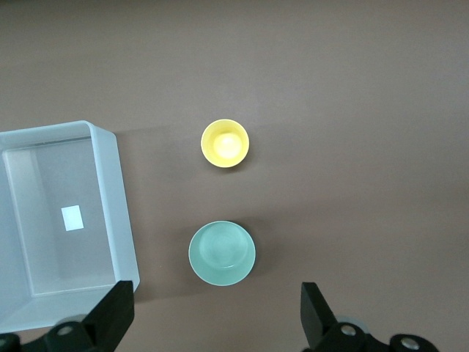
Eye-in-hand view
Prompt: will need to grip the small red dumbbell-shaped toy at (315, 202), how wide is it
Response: I can't spot any small red dumbbell-shaped toy.

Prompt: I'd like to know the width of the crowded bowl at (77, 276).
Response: No crowded bowl in view, so I can't say.

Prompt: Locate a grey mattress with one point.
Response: This image doesn't seem to have a grey mattress in it.

Prompt: How wide is the cup at (225, 144) where the fingers would close on it?
Response: Probably around 81 millimeters.

